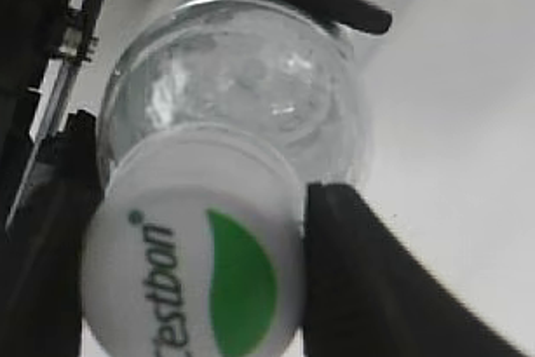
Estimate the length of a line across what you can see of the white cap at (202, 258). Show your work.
Real size: about 2.9 cm
Endpoints: (84, 258), (302, 258)
Size in pixels = 302 - 84 = 218 px
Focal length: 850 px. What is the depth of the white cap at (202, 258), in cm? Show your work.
Distance = focal length * real size / size in pixels = 850 * 2.9 / 218 = 11.3 cm
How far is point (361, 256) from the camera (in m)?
0.095
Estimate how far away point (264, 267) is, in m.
0.110
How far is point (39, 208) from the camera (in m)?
0.108
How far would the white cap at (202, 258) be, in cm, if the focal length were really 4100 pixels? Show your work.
Distance = focal length * real size / size in pixels = 4100 * 2.9 / 218 = 54.5 cm
